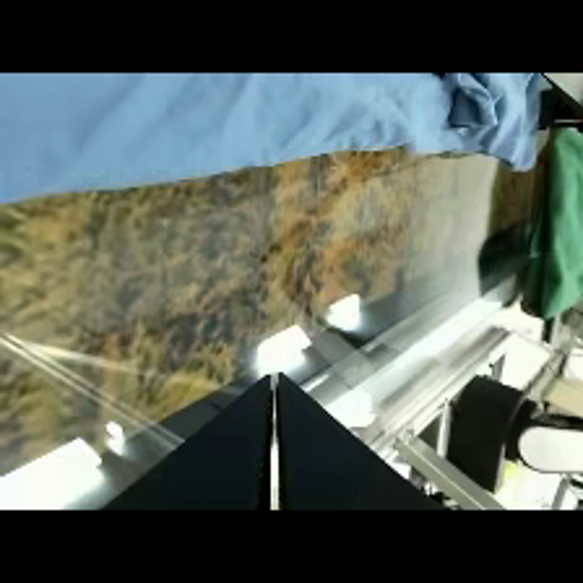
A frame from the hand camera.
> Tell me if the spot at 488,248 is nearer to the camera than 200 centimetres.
Yes
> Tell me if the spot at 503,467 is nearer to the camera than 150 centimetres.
Yes
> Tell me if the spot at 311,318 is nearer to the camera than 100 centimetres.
Yes
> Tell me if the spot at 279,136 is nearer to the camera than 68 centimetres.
Yes
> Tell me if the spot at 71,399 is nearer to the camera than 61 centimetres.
Yes
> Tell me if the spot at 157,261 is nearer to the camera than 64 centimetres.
Yes
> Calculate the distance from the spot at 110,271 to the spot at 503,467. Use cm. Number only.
62.9
